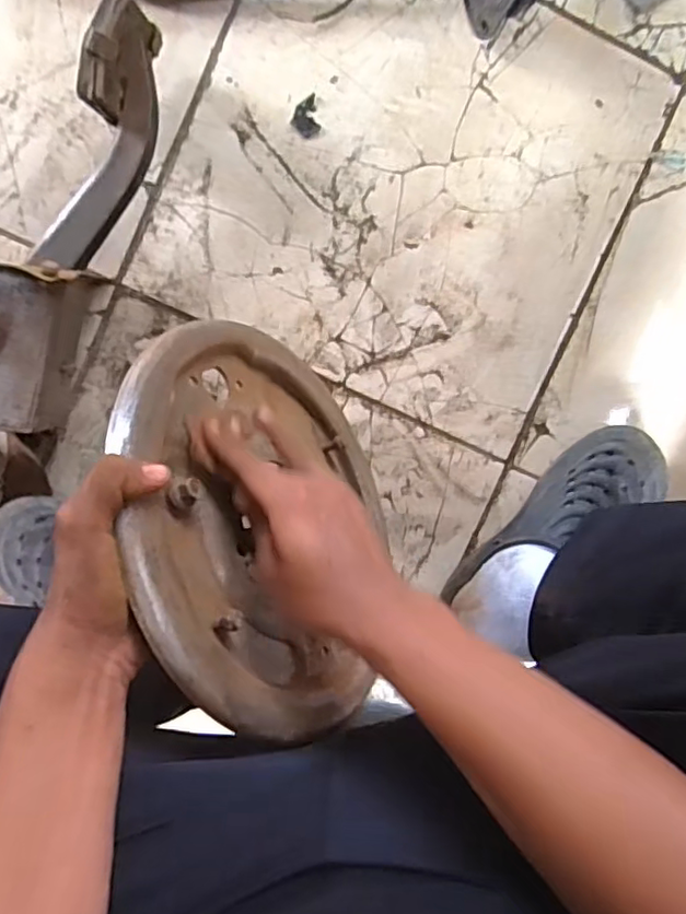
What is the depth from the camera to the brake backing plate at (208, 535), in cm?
47.3
